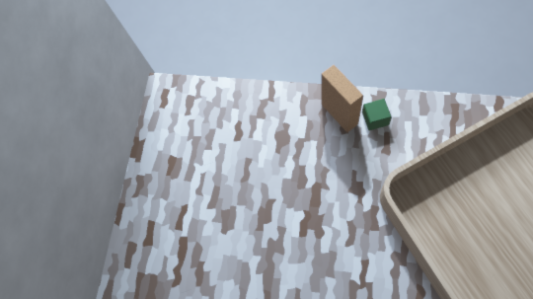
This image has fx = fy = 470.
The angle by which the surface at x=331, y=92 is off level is 89 deg.
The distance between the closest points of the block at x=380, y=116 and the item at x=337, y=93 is 0.4 inches.
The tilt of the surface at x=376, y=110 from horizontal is 0 deg.
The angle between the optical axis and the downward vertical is 21 deg.
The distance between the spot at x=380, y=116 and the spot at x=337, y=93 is 3.5 inches.
